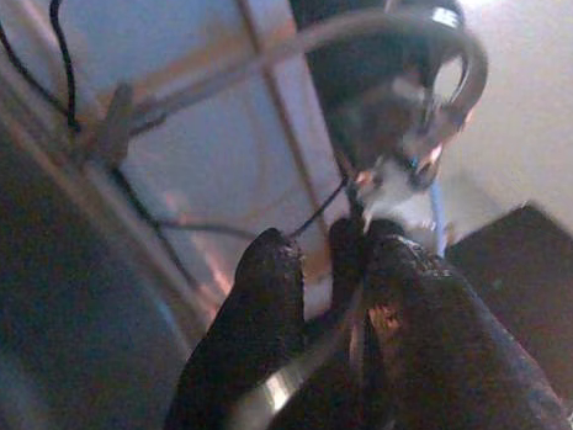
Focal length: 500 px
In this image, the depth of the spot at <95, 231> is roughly 44 centimetres.
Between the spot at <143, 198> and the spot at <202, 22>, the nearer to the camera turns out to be the spot at <202, 22>.
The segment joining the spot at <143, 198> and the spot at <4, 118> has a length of 20 centimetres.
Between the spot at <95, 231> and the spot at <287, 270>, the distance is 40 centimetres.
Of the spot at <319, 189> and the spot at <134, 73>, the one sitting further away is the spot at <319, 189>.
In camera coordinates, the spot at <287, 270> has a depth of 8 centimetres.
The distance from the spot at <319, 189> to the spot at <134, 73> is 27 centimetres.
